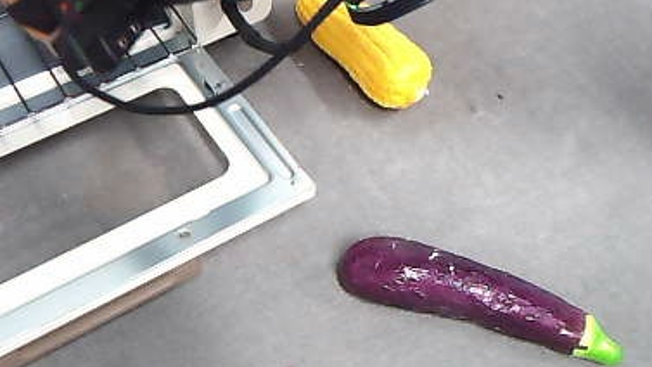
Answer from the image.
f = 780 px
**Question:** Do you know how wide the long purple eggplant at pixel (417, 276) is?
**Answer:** 33 millimetres.

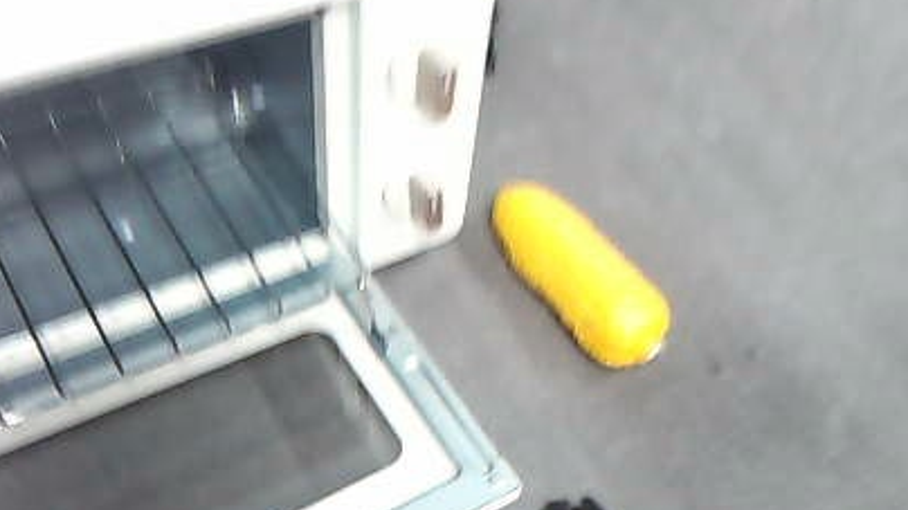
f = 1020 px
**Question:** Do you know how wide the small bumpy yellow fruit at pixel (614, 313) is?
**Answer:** 48 millimetres.

